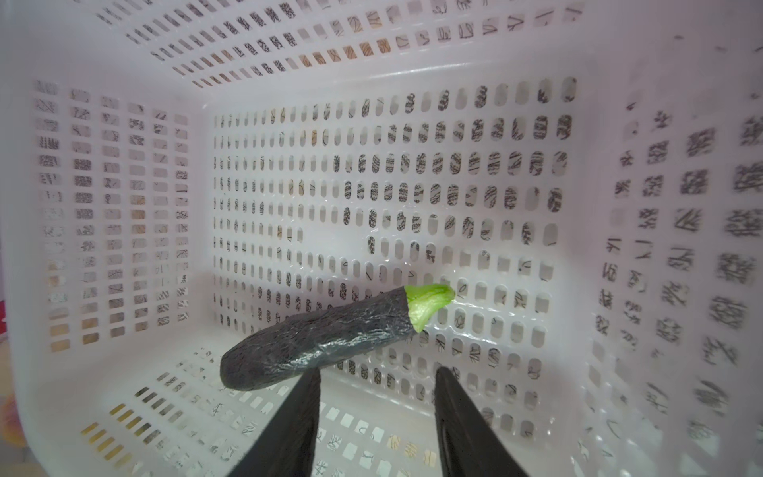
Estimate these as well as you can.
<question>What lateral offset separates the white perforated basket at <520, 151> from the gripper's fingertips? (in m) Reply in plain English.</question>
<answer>Taken left-right from the claw, the white perforated basket at <520, 151> is located 0.074 m right.</answer>
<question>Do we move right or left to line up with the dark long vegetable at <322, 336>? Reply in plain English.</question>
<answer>To bring the tool in line with the dark long vegetable at <322, 336>, nudge it left.</answer>
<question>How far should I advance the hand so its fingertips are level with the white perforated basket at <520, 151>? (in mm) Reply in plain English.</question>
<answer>The approach depth from the fingertips to the white perforated basket at <520, 151> is about 76 mm.</answer>
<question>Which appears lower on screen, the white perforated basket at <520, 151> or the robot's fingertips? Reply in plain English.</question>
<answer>The robot's fingertips are lower in the photo.</answer>
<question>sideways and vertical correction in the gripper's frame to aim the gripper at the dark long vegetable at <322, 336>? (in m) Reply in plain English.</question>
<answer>Aligning the claw with the dark long vegetable at <322, 336> in the tool frame takes 0.030 m left and 0.032 m down.</answer>
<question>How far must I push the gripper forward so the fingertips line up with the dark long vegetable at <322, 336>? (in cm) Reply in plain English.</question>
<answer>Along the gripper's pointing direction, the dark long vegetable at <322, 336> lies ahead of the fingertips by 5.0 cm.</answer>
